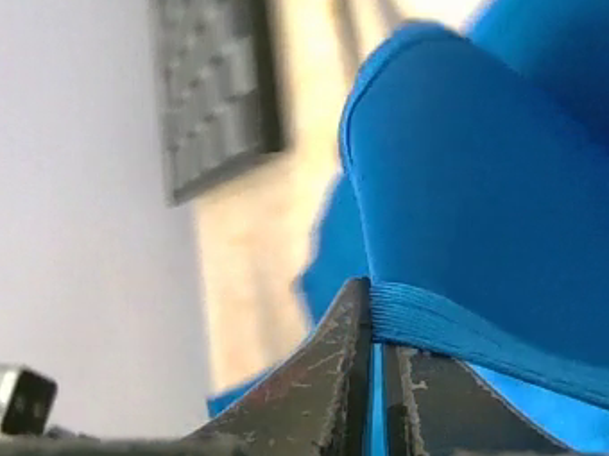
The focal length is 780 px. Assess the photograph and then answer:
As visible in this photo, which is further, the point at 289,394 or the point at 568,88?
the point at 568,88

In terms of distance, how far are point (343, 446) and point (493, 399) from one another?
1.9 centimetres

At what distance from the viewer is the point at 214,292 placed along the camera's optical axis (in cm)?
74.7

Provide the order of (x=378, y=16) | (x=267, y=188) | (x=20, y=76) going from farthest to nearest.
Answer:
(x=20, y=76)
(x=267, y=188)
(x=378, y=16)

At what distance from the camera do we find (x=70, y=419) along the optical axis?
0.78m

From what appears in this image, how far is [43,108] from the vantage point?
78.8 centimetres

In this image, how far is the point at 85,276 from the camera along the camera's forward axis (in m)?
0.79

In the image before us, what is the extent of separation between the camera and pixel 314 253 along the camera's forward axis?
0.46 meters

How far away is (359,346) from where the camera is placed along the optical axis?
0.11 metres

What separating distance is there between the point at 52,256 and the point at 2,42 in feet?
0.70

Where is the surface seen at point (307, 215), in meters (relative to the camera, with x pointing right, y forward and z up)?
(0.003, 0.494, 0.008)

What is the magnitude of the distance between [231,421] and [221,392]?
2.264 feet

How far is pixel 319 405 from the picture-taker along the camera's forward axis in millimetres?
86

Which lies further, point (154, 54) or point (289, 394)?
point (154, 54)

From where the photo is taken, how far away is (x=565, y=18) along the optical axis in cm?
23.2

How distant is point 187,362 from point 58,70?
1.045 ft

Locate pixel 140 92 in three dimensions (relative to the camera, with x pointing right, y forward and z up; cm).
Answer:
(-16.6, 81.7, 14.1)

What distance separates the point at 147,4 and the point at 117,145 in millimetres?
155

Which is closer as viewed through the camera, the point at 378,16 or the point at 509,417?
the point at 509,417

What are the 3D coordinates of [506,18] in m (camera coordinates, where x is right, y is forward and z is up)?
(0.071, 0.263, 0.074)

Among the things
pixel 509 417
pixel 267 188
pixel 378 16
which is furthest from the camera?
pixel 267 188

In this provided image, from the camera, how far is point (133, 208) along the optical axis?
807 millimetres

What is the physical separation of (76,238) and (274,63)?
36.7cm
